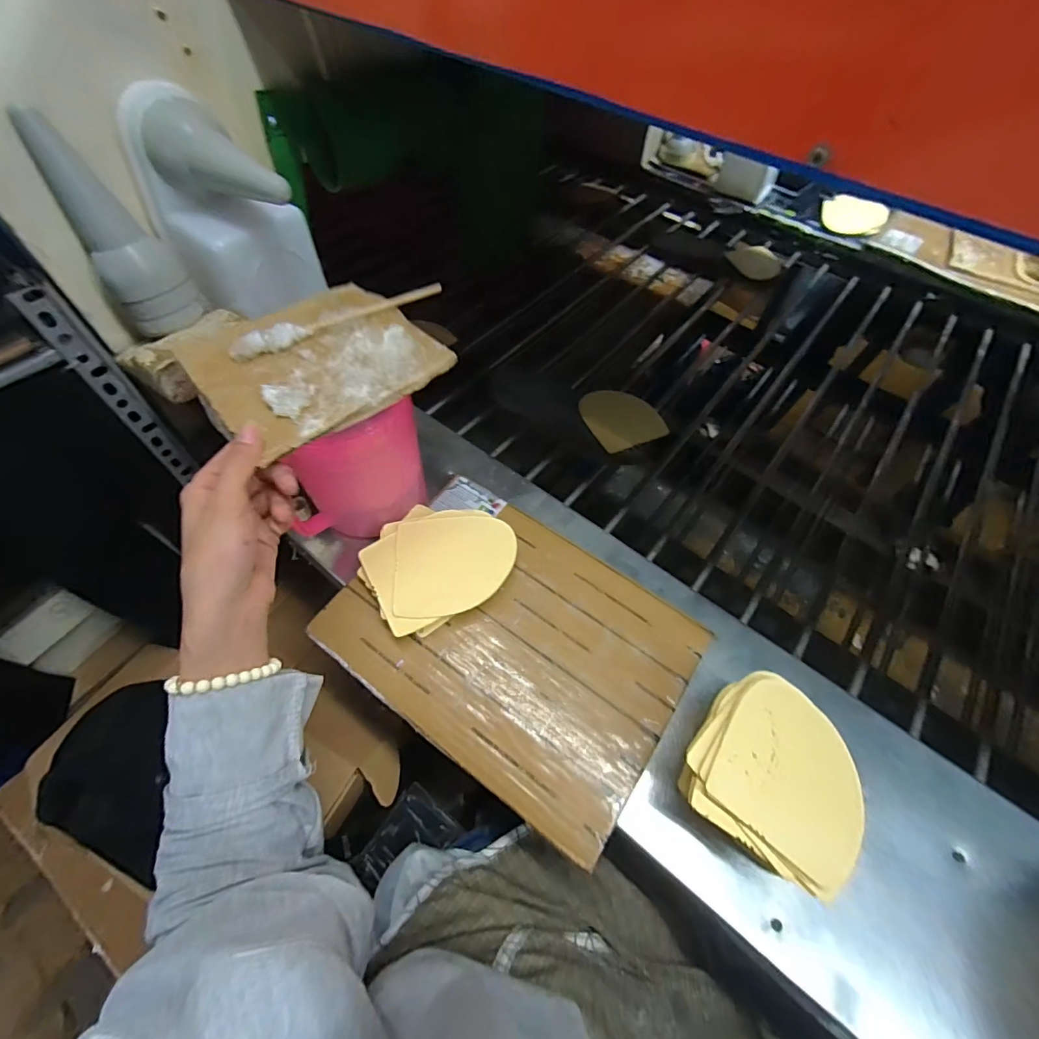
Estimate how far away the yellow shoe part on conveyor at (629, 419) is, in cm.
67.4
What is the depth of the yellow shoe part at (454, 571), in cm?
48.1
